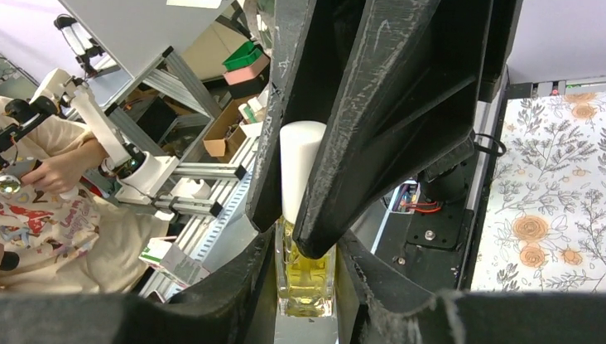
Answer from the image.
The real-world distance between the spot at pixel (x=468, y=154) and the spot at pixel (x=353, y=268) is approximately 0.405 meters.
The spot at pixel (x=91, y=48) sits 2.657 meters from the camera.
Of the spot at pixel (x=305, y=332) and the spot at pixel (x=186, y=122), the one nearer the lens is the spot at pixel (x=305, y=332).
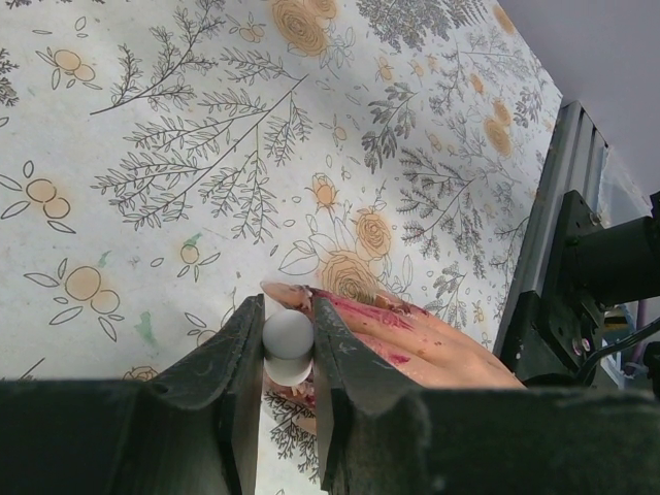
The real-world distance between the spot at pixel (x=316, y=31) and the spot at pixel (x=23, y=22) is approximately 0.176 meters.
The spot at pixel (x=329, y=21) sits 0.305 meters from the camera.
Of the spot at pixel (x=316, y=31) and the spot at pixel (x=93, y=234), the one nearer the lens is the spot at pixel (x=93, y=234).
